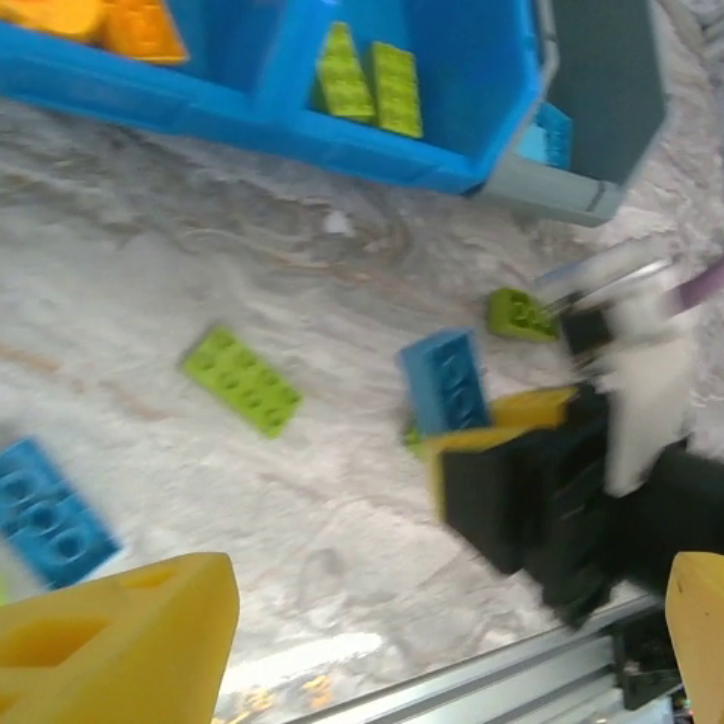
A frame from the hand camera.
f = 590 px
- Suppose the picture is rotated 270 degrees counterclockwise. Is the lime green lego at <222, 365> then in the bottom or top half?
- top
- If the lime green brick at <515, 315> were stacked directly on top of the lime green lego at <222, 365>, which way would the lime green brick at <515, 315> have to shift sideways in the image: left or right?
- left
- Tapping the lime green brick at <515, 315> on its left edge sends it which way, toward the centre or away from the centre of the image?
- away from the centre
